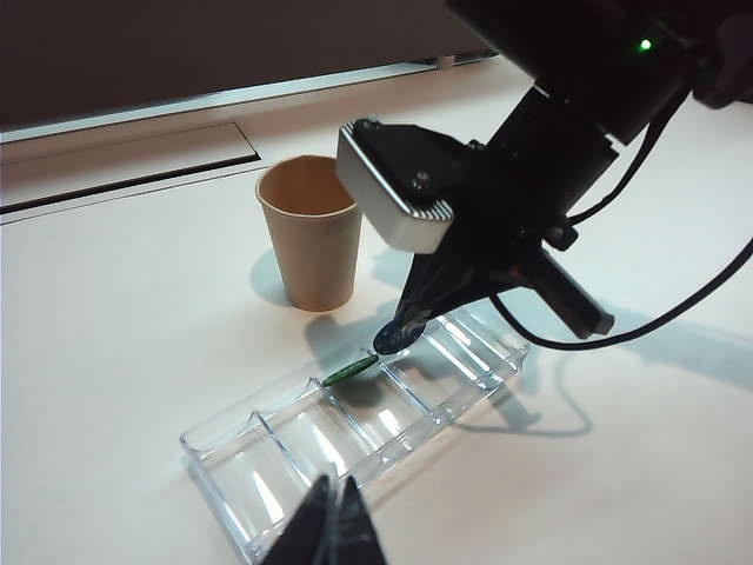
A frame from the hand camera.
<question>How far across, left or right, is the cup from the jaws (centimetres)?</question>
<answer>4.0 cm left, approximately.</answer>
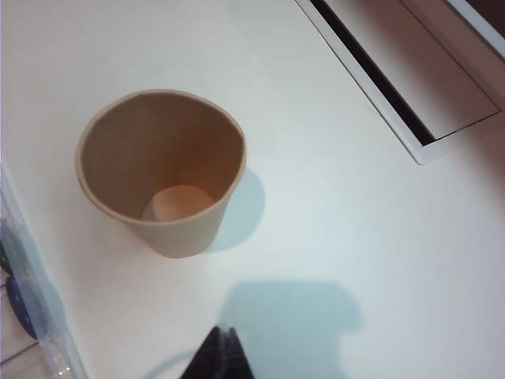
<question>How far across, left or right, is the paper cup from the jaws (centimetres)?</question>
<answer>5.1 cm left, approximately.</answer>
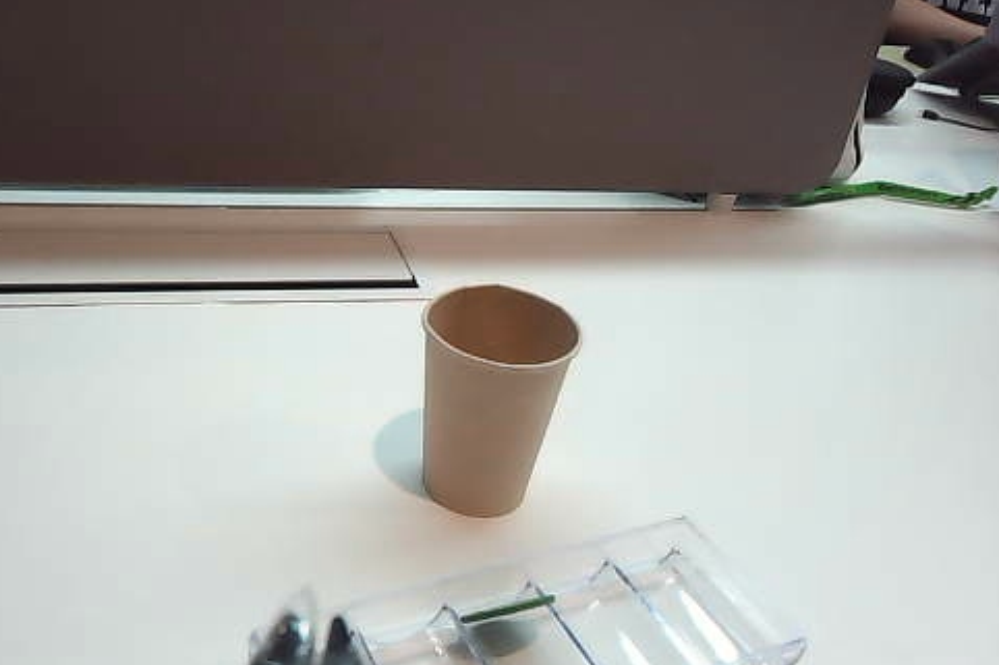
<question>How far across, left or right, is the cup from the jaws (centimetres)?</question>
<answer>4.8 cm right, approximately.</answer>
